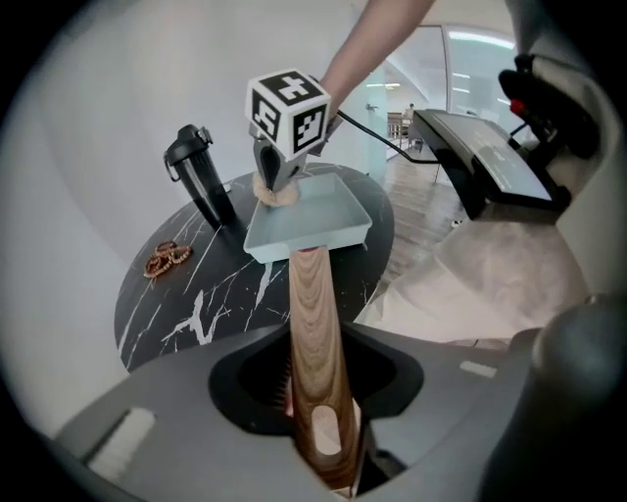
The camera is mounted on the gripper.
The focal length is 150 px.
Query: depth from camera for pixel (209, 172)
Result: Approximately 24.1 centimeters.
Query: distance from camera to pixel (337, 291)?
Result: 15.3 centimeters or so.
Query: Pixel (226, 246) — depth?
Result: The depth is 24.4 centimeters.
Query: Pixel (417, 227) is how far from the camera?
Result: Maybe 104.0 centimeters.
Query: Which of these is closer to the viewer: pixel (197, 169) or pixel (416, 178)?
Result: Pixel (197, 169) is in front.
